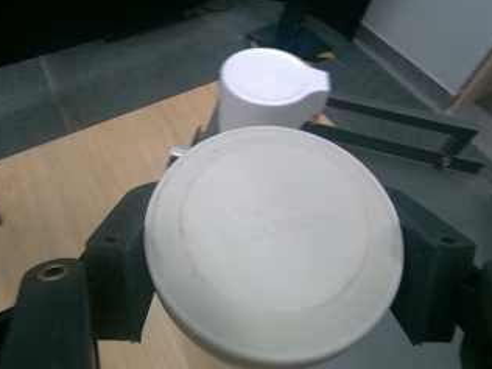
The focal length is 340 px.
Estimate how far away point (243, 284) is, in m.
0.070
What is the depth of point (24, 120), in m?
1.378
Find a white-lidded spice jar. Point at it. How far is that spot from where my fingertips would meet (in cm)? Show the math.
Where the fingertips would meet: at (258, 203), depth ≈ 11.2 cm
White-lidded spice jar: at (274, 243), depth ≈ 7.5 cm
Ahead = object depth − fingertip depth = 7.5 − 11.2 = -3.7 cm
Right of the fingertips ≈ 0.1 cm
Down from the fingertips ≈ 0.7 cm
Distance = √(ahead² + right² + down²) = √((-3.7)² + 0.1² + 0.7²) = 3.8 cm
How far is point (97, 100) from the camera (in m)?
1.457
